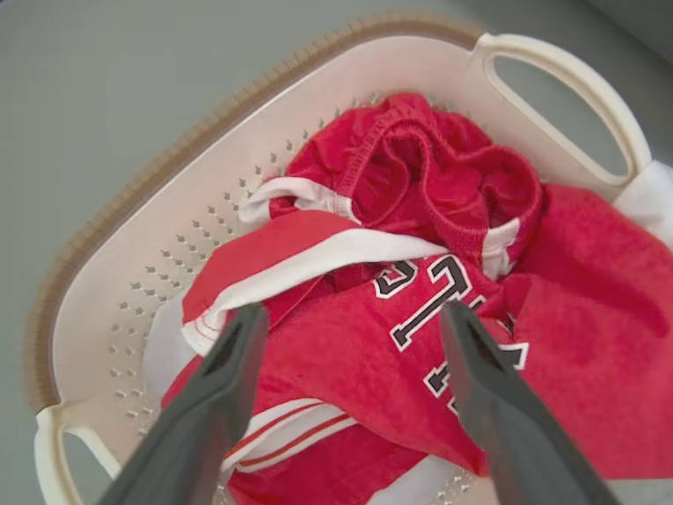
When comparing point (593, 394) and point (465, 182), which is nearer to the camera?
point (593, 394)

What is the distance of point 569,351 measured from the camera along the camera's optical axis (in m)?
0.174

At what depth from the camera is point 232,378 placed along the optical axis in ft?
0.266

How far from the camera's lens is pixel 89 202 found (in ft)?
1.260

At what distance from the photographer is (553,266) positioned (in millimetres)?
226

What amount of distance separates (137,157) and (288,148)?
0.189 m

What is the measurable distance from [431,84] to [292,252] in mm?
139

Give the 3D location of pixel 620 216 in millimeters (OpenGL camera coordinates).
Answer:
(142, 18, -210)

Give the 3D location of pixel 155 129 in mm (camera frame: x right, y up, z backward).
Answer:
(-166, 113, -402)

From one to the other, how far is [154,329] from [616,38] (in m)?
0.481

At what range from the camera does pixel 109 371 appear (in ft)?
0.769

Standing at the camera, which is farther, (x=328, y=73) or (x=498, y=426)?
(x=328, y=73)

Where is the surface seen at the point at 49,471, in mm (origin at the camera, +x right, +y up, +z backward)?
(-117, -89, -167)

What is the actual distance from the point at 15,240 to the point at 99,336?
217 mm

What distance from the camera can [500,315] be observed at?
0.786 ft

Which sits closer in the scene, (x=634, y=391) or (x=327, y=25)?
(x=634, y=391)

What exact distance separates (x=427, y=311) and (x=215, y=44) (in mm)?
343

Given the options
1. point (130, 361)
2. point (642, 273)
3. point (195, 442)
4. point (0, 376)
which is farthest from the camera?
point (0, 376)

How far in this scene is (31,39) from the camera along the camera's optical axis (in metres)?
0.438

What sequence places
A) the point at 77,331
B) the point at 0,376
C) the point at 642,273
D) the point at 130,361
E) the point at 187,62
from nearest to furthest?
the point at 642,273 < the point at 77,331 < the point at 130,361 < the point at 0,376 < the point at 187,62

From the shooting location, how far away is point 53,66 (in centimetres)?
42.7

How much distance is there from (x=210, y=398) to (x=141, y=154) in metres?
0.373

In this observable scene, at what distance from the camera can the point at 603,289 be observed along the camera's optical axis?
190 millimetres
